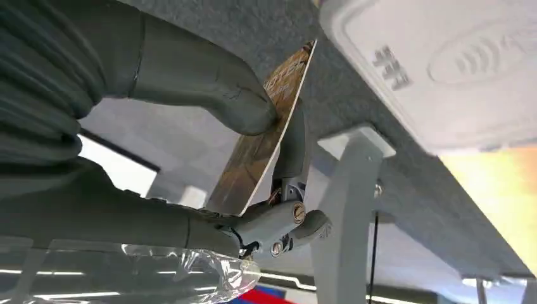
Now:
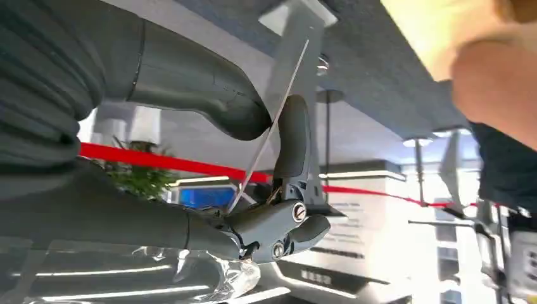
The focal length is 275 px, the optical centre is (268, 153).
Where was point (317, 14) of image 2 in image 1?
[376, 146]
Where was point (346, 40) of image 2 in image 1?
[403, 170]
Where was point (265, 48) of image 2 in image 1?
[319, 165]
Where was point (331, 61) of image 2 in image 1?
[386, 186]
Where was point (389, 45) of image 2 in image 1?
[450, 181]
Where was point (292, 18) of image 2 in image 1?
[351, 146]
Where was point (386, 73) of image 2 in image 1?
[445, 206]
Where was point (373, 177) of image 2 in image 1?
out of view
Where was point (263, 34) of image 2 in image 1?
[319, 153]
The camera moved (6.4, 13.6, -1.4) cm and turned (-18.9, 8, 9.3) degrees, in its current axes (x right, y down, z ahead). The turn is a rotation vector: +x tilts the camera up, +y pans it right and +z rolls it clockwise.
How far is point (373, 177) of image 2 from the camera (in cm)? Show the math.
Match in image 1: out of view, so can't triangulate
Depth by eye ≈ 525.4 cm
